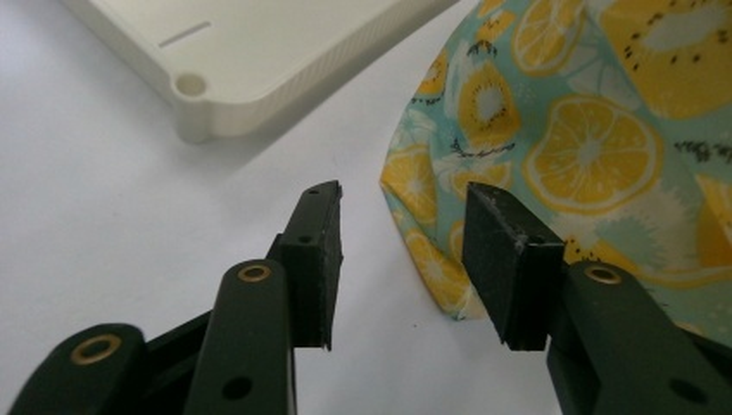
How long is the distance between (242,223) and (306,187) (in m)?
0.041

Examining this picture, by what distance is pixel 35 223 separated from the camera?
15.9 cm

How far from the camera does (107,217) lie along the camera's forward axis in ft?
0.557

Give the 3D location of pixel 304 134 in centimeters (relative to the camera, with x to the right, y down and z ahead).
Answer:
(-3.7, -4.4, 22.5)

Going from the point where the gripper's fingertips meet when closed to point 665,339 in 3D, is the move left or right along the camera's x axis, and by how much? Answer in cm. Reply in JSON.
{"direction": "right", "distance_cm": 3.5}

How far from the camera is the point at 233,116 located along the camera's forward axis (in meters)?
0.182

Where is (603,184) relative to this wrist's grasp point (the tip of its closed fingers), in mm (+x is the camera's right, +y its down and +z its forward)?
(77, -11, 24)

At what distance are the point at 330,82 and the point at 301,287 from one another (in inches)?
7.65

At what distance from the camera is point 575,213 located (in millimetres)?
141

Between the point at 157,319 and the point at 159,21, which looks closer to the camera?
the point at 157,319

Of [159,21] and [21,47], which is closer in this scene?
[21,47]

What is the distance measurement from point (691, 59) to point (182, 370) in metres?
0.152

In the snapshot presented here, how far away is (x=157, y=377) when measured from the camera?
0.204 ft

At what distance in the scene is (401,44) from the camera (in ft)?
0.933

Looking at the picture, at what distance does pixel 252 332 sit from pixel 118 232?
14.6 cm

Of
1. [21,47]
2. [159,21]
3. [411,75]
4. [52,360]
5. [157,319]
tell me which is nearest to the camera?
[52,360]

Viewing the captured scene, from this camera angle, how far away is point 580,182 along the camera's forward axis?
0.464 feet

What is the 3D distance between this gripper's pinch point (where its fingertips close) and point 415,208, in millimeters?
106

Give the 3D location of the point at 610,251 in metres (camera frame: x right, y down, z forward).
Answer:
(0.087, 0.016, 0.133)

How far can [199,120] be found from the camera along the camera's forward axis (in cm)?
17.8

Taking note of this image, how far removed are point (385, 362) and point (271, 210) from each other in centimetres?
9.9

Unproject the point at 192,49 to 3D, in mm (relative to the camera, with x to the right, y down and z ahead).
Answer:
(-100, -92, 216)

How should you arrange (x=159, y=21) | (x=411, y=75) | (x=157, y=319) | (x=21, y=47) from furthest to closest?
(x=411, y=75) → (x=159, y=21) → (x=21, y=47) → (x=157, y=319)

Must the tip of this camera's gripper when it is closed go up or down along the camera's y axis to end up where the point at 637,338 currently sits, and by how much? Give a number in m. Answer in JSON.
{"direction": "down", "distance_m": 0.018}

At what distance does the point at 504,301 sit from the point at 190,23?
234 mm

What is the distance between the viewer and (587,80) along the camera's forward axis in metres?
0.133
